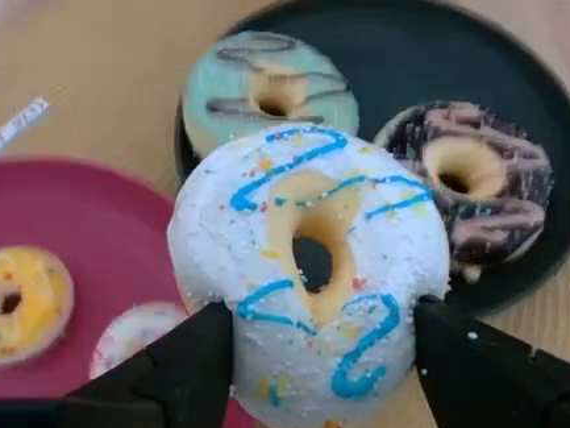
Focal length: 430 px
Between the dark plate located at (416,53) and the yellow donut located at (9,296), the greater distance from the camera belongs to the dark plate.
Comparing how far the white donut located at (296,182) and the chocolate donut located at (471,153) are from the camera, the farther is the chocolate donut.
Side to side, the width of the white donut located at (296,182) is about 5.6 centimetres.
